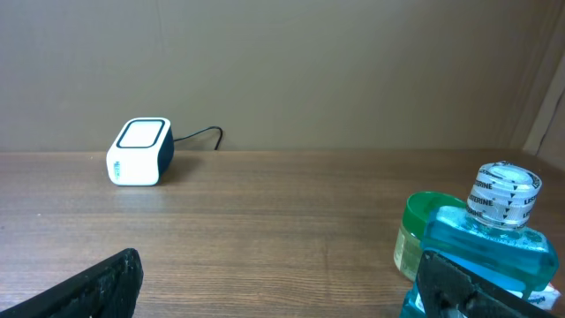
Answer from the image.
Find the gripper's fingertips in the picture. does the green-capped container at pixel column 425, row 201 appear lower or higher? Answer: Higher
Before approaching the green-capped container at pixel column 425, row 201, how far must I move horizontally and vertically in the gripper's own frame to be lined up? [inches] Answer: 6.1 inches right, then 3.8 inches down
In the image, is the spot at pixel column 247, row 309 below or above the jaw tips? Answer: Below
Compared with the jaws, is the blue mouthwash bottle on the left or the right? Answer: Right
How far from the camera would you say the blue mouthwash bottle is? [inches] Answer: 7.4 inches
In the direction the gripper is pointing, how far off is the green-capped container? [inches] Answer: 7.4 inches
